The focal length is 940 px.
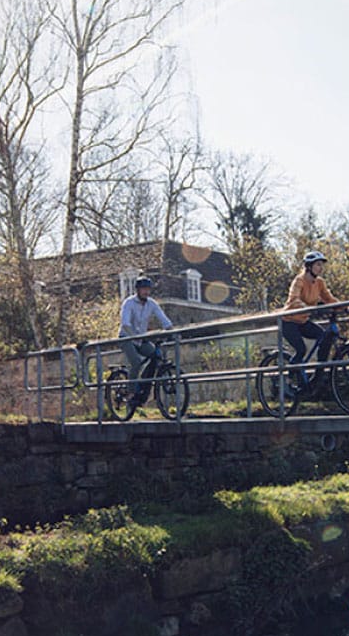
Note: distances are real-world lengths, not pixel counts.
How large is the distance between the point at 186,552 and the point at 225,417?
383 centimetres

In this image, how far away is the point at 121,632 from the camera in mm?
9935

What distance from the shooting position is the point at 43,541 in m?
10.6

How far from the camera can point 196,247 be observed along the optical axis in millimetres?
43977

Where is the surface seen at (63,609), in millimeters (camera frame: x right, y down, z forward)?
(-1145, 3006, 9702)

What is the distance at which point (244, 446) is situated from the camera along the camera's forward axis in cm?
1484

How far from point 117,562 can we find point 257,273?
2117 centimetres

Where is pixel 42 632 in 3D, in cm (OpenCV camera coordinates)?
(-134, 318, 952)

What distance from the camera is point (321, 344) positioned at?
1026 centimetres

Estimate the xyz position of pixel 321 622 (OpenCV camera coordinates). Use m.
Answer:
(1.78, 3.68, 11.40)

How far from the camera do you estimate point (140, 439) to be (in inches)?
532

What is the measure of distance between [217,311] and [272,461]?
28.6 meters

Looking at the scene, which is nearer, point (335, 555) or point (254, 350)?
point (335, 555)

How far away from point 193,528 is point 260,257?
66.5ft

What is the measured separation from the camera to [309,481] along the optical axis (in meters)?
15.2

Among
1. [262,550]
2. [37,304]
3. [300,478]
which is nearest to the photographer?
[262,550]

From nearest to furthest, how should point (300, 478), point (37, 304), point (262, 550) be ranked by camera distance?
point (262, 550) → point (300, 478) → point (37, 304)

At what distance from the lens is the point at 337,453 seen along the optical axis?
16650 millimetres

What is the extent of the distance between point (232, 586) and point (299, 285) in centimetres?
363

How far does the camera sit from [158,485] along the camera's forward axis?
1345 cm

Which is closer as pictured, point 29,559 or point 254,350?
point 29,559

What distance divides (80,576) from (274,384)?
3725 mm
